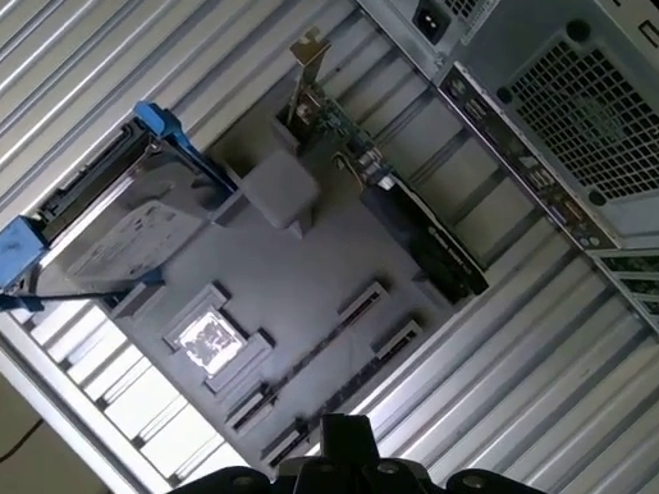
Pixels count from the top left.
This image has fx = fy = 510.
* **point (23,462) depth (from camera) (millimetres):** 1133
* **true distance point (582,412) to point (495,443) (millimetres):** 68
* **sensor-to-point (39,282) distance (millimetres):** 225
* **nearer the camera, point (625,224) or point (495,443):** point (625,224)
